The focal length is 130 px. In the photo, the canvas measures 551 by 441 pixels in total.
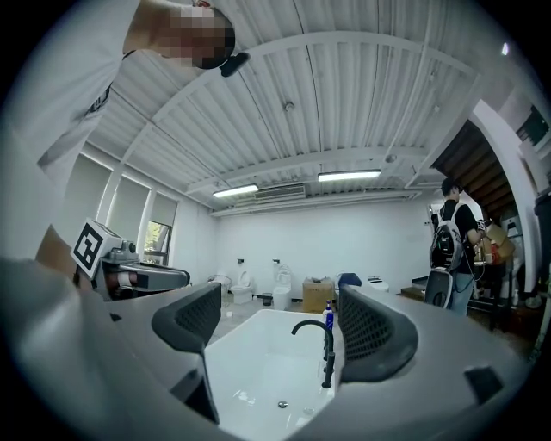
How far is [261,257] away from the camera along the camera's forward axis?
3627 millimetres

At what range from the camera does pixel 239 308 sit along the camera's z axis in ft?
8.88

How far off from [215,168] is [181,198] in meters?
1.65

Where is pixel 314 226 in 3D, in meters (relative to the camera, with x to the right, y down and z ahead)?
(1.018, 0.178, 3.394)

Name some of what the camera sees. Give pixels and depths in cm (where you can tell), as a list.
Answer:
- tub [257,366]
- blue bottle [327,319]: 77.3 cm

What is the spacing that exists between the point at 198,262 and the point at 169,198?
79.33 inches

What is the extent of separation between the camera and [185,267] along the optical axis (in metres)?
3.07

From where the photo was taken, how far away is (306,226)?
3.46 m

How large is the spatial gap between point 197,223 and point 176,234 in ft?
2.58

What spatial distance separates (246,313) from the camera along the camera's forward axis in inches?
99.01

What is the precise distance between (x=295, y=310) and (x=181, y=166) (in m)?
3.98

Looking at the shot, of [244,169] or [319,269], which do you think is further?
[319,269]

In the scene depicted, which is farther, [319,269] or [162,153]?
[319,269]

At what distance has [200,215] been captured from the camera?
3.76 m

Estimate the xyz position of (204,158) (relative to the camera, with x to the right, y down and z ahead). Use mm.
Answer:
(-1379, -1176, 2175)

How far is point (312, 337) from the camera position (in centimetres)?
100.2

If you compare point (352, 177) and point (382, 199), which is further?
point (382, 199)

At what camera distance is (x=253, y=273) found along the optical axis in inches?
140.89
